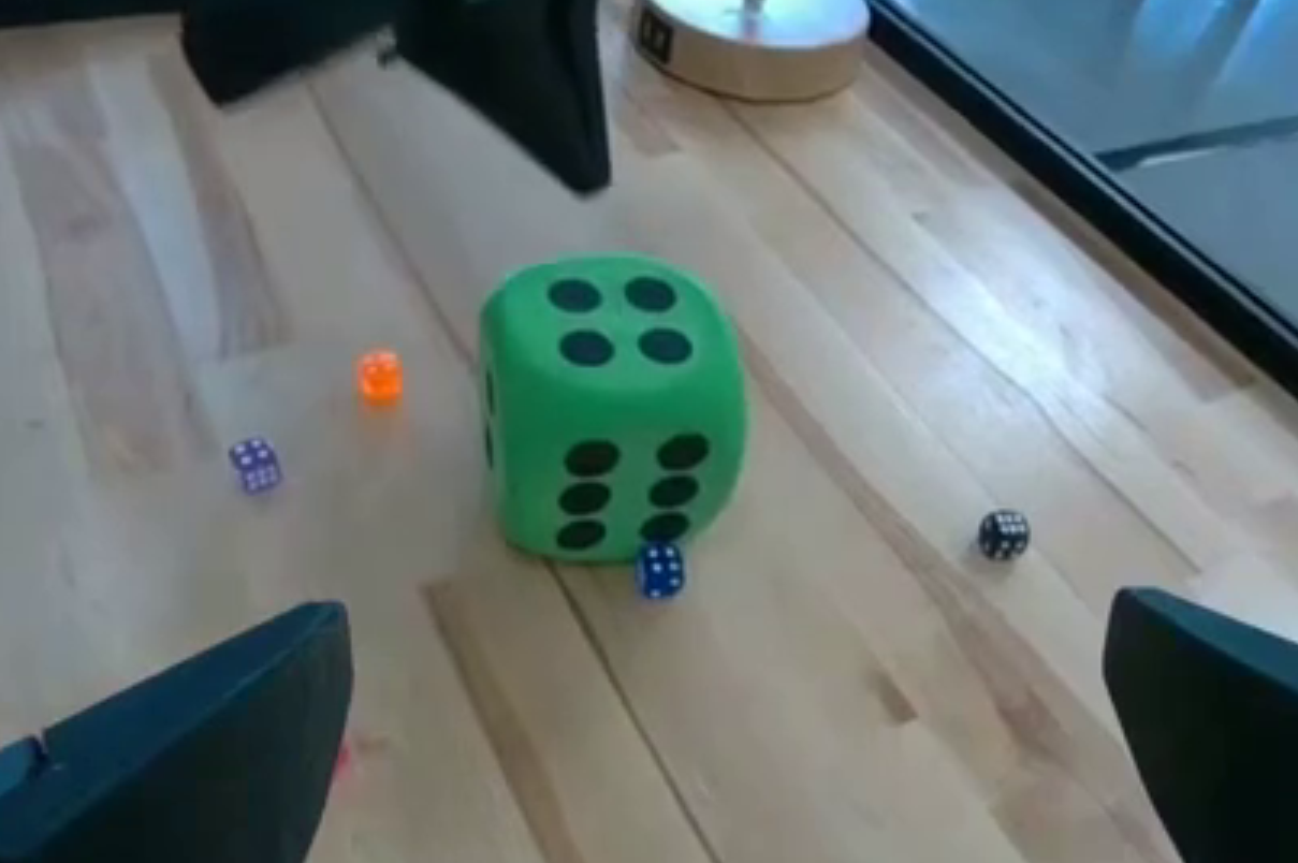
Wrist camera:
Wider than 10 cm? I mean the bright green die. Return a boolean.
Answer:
False
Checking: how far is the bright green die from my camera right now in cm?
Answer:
31.5 cm
